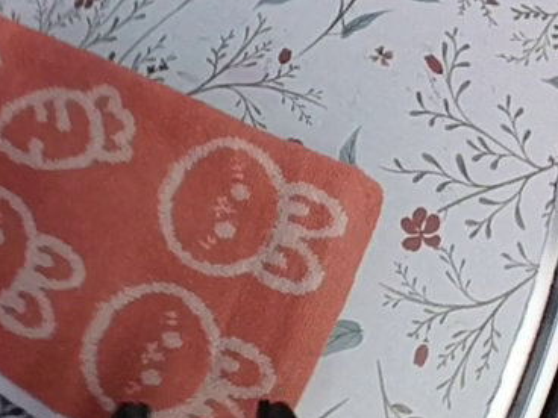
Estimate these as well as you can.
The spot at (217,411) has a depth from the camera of 6.5 in.
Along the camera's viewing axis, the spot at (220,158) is 7.4 in out.
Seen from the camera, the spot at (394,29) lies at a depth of 9.1 in.
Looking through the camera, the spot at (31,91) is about 7.4 in away.
